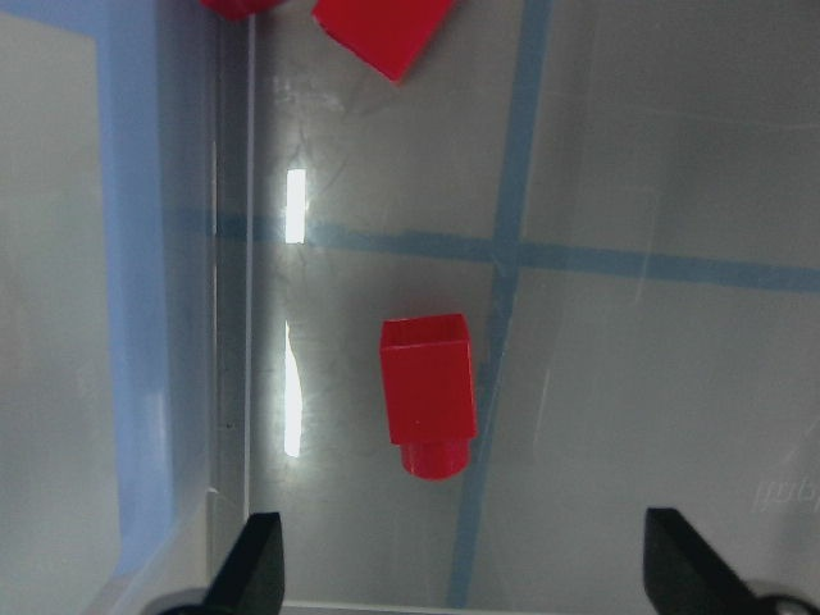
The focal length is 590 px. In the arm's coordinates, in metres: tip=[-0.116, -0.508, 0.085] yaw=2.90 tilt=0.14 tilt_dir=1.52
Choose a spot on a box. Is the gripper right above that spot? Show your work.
Box: at (431, 388)
Where the gripper would land: (446, 443)
Offset right in the picture ~ -0.005 m
Offset up in the picture ~ 0.020 m
Picture right, in the arm's axes = (cos(yaw), sin(yaw)) = (cos(2.90), sin(2.90)) = (-0.971, 0.239)
Picture up, in the arm's axes = (-sin(yaw), cos(yaw)) = (-0.239, -0.971)
Move = offset right * picture right + offset up * picture up = -0.005 * (-0.971, 0.239) + 0.020 * (-0.239, -0.971) = (0.000, -0.021) m
Target = tip + move = (-0.116, -0.508) + (0.000, -0.021) = (-0.116, -0.529) m
Distance to move = sqrt(0.000**2 + (-0.021)**2) = 0.021 m
Lined up (within 0.02 m)? 0.021 >= 0.02, so no
